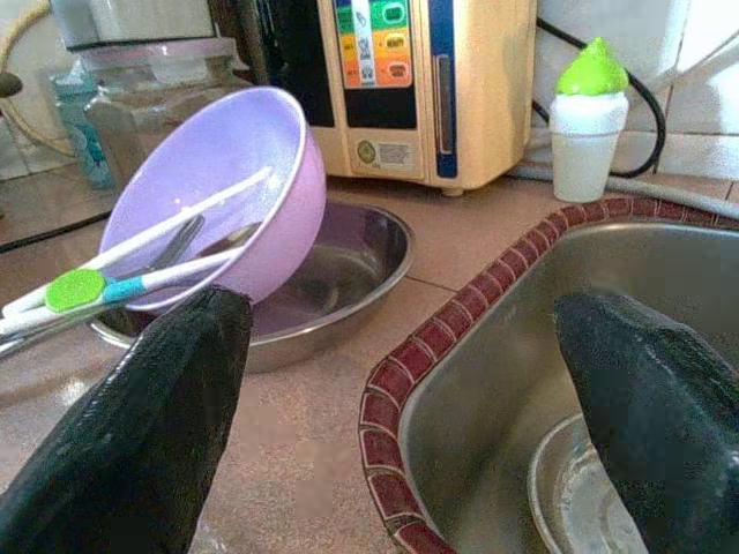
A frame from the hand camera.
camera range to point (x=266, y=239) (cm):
21.0
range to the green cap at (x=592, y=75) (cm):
32.6
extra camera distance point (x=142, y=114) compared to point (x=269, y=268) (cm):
11.7
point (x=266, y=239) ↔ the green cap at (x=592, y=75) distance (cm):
26.5
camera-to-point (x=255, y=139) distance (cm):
29.9
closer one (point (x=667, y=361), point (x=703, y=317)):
point (x=667, y=361)
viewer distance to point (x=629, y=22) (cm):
38.0
